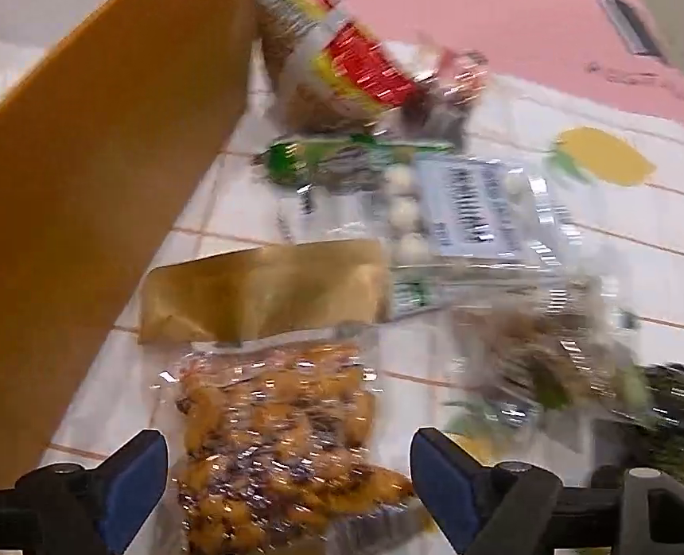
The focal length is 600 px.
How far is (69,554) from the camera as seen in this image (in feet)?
0.220

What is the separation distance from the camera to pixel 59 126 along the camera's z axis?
0.409ft

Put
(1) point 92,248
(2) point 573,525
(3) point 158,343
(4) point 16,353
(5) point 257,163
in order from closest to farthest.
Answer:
1. (2) point 573,525
2. (4) point 16,353
3. (1) point 92,248
4. (3) point 158,343
5. (5) point 257,163

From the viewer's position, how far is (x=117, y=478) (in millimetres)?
100

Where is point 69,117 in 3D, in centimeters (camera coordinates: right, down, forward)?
(-6.4, -3.9, 12.8)

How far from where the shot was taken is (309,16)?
0.733ft

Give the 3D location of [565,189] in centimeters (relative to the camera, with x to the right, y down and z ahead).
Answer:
(11.8, -4.7, 29.7)

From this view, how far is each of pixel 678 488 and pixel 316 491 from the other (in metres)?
0.110

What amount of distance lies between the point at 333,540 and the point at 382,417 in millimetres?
52

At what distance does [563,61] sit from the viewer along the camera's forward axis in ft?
1.242

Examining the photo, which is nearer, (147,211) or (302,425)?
(302,425)

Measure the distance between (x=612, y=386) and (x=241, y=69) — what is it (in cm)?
19.6

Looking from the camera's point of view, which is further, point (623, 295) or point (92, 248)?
point (623, 295)

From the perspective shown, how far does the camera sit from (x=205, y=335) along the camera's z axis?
0.629 ft

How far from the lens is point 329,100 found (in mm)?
233

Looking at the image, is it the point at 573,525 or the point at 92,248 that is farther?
the point at 92,248

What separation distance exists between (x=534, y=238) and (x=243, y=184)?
0.411 feet

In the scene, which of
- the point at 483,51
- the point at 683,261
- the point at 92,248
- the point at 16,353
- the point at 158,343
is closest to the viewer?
the point at 16,353

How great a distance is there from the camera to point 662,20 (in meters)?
0.492

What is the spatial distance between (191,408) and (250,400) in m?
0.019

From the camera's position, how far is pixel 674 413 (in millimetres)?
195

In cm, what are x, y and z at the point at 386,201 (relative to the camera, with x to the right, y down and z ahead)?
(1.7, -3.0, 23.1)

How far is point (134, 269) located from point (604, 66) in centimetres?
35.9
